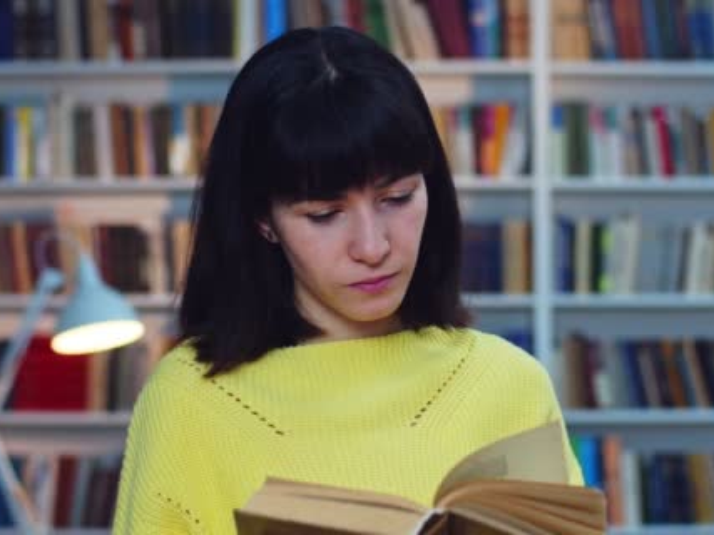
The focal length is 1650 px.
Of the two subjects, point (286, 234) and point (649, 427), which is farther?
point (649, 427)

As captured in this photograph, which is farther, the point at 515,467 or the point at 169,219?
the point at 169,219

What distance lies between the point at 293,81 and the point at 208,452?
0.32 meters

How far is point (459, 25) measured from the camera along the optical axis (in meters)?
4.85

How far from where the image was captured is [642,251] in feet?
16.1

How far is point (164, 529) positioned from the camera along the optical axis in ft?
4.53

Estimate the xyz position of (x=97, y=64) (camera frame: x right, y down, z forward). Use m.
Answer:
(-0.76, -0.60, 4.84)

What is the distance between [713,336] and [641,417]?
15.8 inches

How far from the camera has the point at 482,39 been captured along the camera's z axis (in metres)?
4.87

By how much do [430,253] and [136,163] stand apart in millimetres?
3395

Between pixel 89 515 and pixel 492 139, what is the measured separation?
1.61 m

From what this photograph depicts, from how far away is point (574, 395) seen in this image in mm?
4890

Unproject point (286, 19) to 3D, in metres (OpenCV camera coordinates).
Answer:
(-0.21, -0.73, 4.83)

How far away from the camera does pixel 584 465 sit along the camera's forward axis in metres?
4.84

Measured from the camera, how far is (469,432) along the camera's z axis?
4.73 feet

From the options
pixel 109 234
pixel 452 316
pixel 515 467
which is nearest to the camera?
pixel 515 467

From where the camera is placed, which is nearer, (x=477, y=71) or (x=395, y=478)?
(x=395, y=478)

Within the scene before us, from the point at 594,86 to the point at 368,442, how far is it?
3.75 metres

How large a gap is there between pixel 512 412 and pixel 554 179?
11.3 ft

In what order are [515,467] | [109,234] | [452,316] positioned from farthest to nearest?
[109,234] → [452,316] → [515,467]

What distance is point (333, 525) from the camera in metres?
1.11

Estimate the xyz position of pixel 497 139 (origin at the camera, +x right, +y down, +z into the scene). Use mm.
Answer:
(412, -375, 4838)

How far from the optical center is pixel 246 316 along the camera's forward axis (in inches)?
56.8
